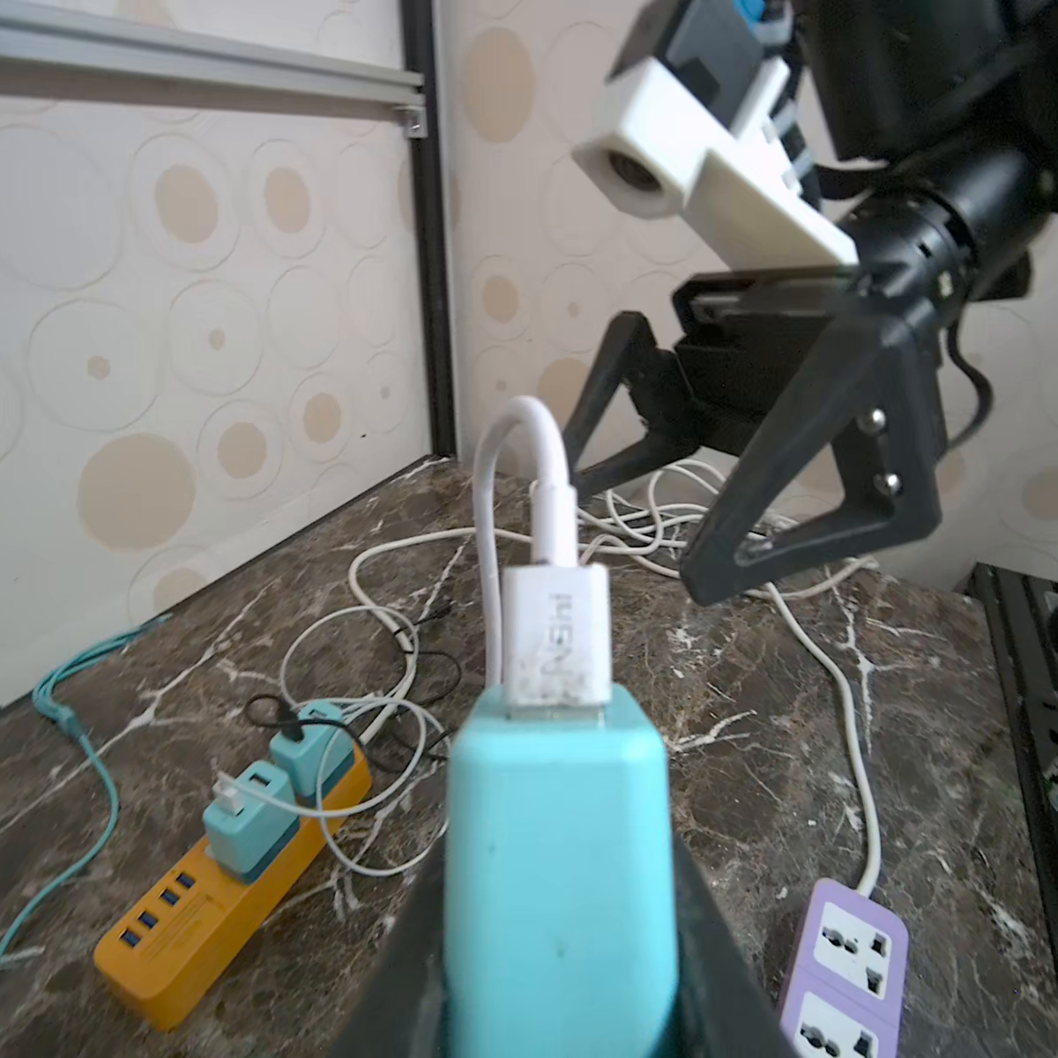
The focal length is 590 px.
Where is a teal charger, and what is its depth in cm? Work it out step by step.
Pixel: (561, 872)
Endpoints: (446, 872), (673, 871)
Span in pixels = √((673 - 446)² + (872 - 871)²) = 227 px
True span ≈ 2.5 cm
Distance from the camera = focal length × true span / span in pixels = 590 × 2.5 / 227 = 6.5 cm
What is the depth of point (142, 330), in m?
0.528
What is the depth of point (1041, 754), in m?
0.441
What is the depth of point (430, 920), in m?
0.074
